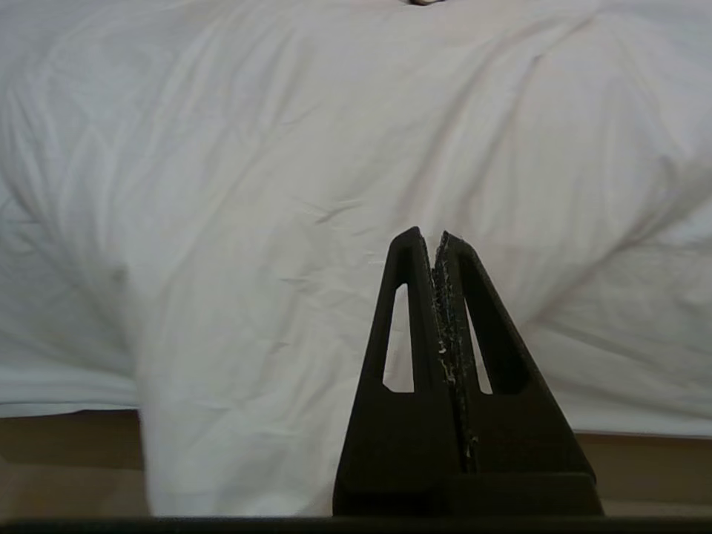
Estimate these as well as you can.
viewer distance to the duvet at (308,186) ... 287mm
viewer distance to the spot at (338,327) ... 277mm
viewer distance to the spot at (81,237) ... 340mm
